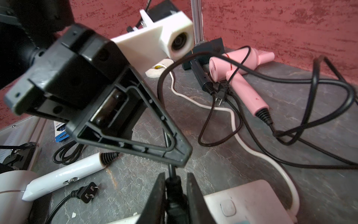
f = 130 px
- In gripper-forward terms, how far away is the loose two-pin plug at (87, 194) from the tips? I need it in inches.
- 2.8 inches
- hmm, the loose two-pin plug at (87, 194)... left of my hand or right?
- left
